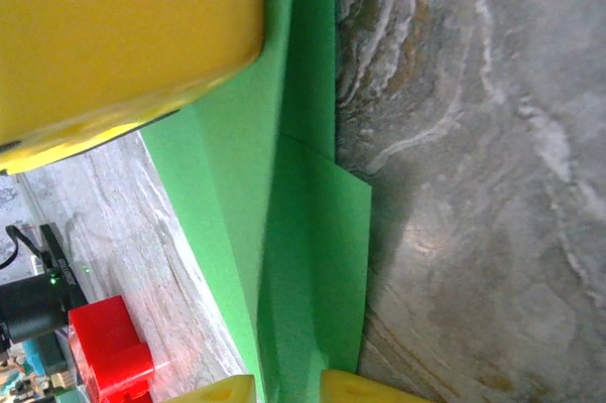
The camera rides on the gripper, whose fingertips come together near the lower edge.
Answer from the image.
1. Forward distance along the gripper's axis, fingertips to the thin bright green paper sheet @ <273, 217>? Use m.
0.014
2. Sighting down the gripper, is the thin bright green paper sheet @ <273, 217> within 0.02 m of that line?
No
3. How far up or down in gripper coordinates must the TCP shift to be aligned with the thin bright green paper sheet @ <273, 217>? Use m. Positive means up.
0.039
